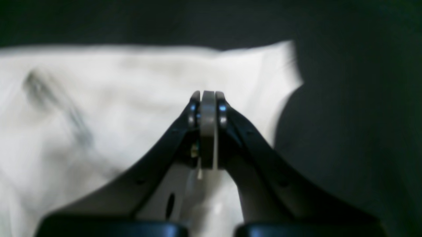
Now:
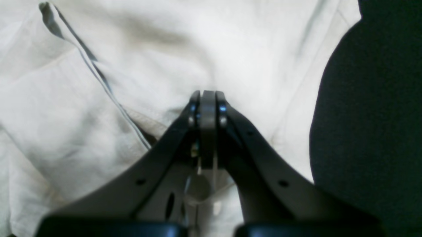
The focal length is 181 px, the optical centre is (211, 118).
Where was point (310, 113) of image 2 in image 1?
hidden
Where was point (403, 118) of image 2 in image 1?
[343, 156]
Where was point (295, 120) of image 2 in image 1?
hidden
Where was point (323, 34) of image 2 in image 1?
[270, 87]
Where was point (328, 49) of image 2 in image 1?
[275, 99]
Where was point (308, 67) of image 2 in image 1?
[259, 115]
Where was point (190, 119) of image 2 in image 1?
on the gripper
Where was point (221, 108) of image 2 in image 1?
on the gripper
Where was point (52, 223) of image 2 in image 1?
on the gripper
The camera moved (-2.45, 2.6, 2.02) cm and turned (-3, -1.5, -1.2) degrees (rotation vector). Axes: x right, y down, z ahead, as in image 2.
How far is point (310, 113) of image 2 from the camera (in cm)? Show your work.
Match in image 1: hidden, so can't triangulate
Estimated depth: about 12.7 cm
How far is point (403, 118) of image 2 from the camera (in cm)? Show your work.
Match in image 1: (343, 156)
Lens distortion: small
Without the rotation = (343, 156) rotated by (3, 1.5, 1.2) degrees = (348, 150)
Shift in x = 348 - 403 = -55 px
Pixels from centre = 348 - 211 = 137 px
Depth = (focal length * move right - pixels from centre * move ahead) / shift = (181 * (-2.45) - 137 * 2.02) / (-55) = (-443.45 - 276.74) / (-55) = -720.19 / (-55) = 13.1 cm
